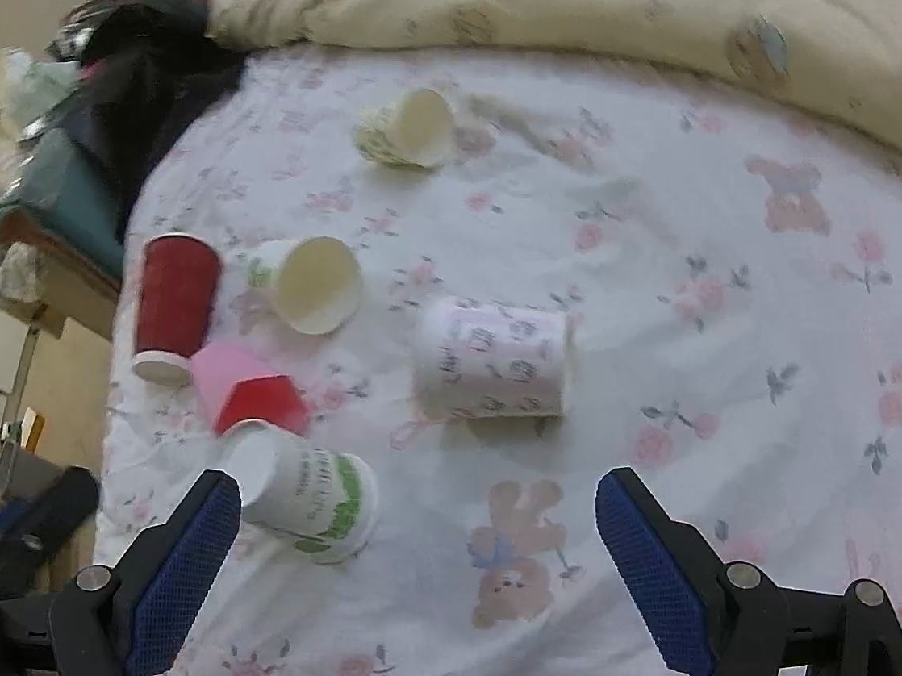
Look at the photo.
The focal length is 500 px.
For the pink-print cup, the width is 7.4 centimeters.
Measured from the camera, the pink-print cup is 23.2 centimeters away.
